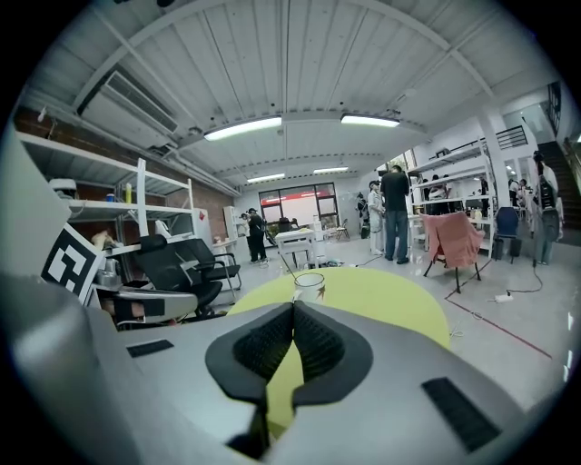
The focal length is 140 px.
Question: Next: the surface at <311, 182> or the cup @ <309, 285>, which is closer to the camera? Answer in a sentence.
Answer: Between the surface at <311, 182> and the cup @ <309, 285>, the one more in the foreground is the cup @ <309, 285>.

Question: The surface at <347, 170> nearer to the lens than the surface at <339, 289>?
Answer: No.

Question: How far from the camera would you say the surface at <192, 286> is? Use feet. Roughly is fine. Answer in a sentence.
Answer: From the viewpoint of this photo, the surface at <192, 286> is 5 feet away.

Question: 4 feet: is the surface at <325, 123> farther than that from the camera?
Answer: Yes.

